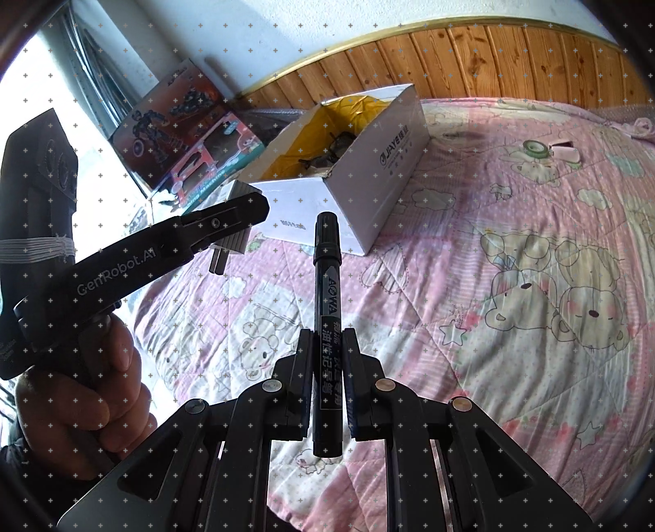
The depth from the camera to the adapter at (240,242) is 14.2 centimeters.
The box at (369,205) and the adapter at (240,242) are 19.3 centimeters apart.
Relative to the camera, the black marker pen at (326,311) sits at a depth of 12.2 centimeters.
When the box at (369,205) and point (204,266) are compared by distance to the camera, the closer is the box at (369,205).
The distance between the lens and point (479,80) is 37.4 centimeters.
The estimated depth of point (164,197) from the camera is 74.7 centimeters.
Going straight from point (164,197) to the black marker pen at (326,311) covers 89.5 centimeters.
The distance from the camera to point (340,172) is 24.3 centimeters.
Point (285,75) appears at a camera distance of 60.7 centimeters.
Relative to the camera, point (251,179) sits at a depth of 40.3 centimeters.
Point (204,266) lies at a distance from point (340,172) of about 38.4 centimeters.
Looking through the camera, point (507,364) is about 16.3 centimeters away.
